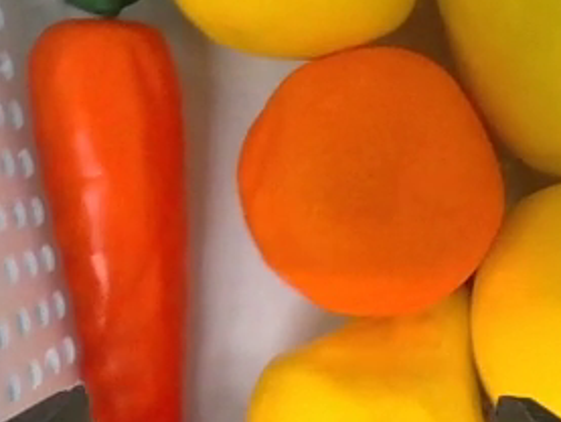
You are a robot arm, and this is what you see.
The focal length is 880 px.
nearest pick (the food at (375, 183), point (209, 404)): the food at (375, 183)
point (274, 376) depth estimate: 10.0 inches
straight-line distance point (422, 272) to the food at (375, 183): 1.1 inches
proximity winner point (414, 86) vs point (193, 100): point (414, 86)
